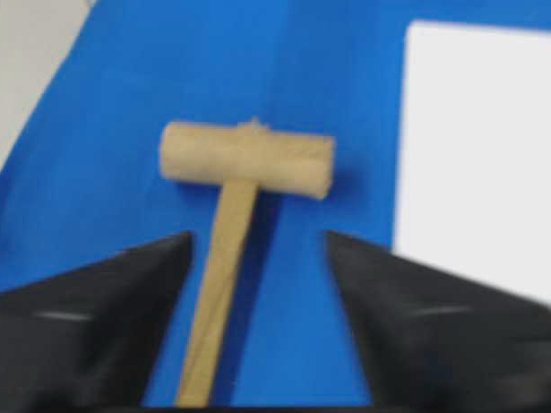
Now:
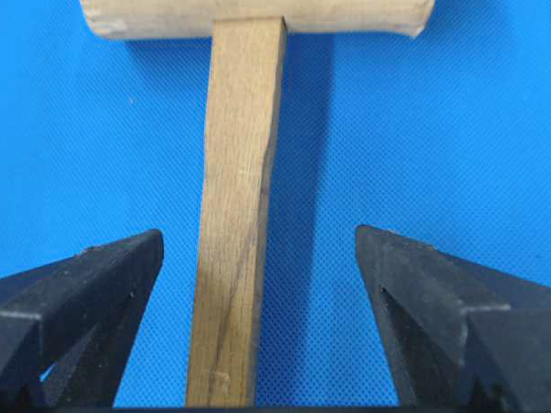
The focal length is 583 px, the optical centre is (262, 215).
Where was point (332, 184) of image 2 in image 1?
[291, 261]
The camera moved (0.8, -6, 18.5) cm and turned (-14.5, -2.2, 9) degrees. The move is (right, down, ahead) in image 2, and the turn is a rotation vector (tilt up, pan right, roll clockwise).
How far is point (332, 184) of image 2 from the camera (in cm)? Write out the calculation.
Match in image 1: (291, 261)
Lens distortion: small
With the camera's turn undone = (291, 261) rotated by (14.5, 2.2, -9) degrees = (309, 106)
Disparity in y = 106 − 184 = -78 px
Pixels from centre = 106 − 215 = -109 px
Depth = (focal length × move down − pixels from centre × move ahead) ÷ disparity = (583 × (-6) − (-109) × 18.5) ÷ (-78) = (-3498 − (-2016.5)) ÷ (-78) = -1481.5 ÷ (-78) = 19.0 cm
